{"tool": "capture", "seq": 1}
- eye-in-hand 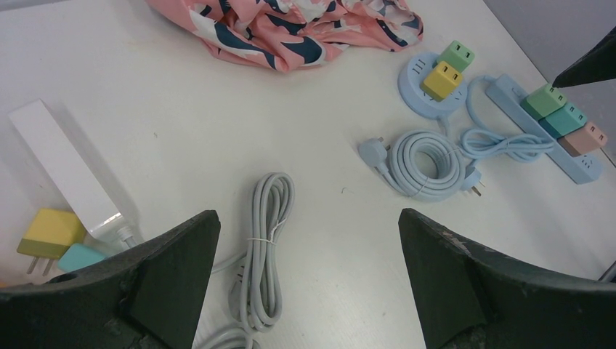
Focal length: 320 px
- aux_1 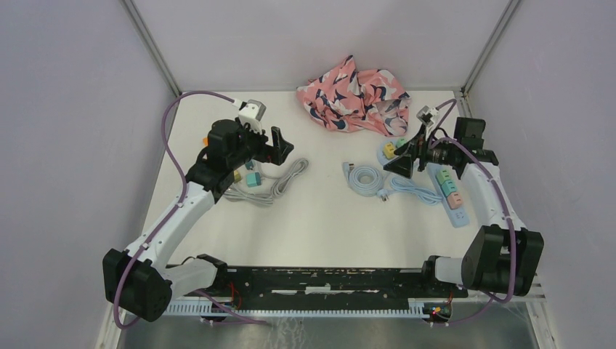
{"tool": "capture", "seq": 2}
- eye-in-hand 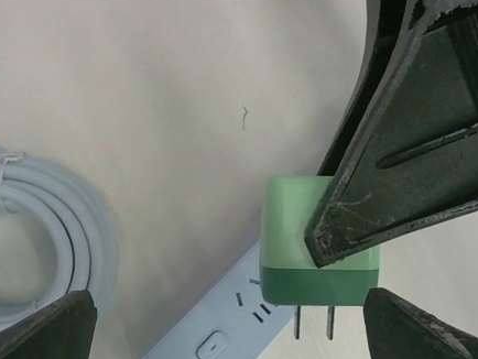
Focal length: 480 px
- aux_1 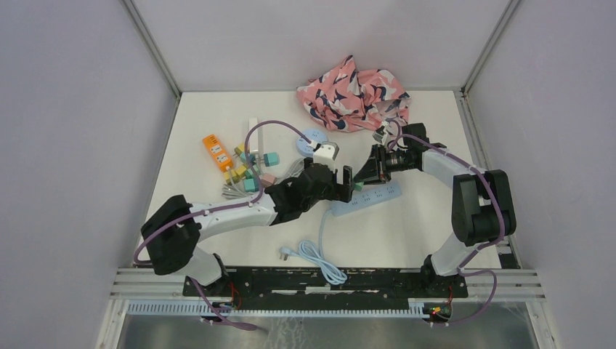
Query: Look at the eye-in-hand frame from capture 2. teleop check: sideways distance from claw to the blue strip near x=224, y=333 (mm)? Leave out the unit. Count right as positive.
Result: -4
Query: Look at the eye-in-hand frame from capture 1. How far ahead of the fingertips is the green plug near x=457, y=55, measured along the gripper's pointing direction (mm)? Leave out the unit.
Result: 343
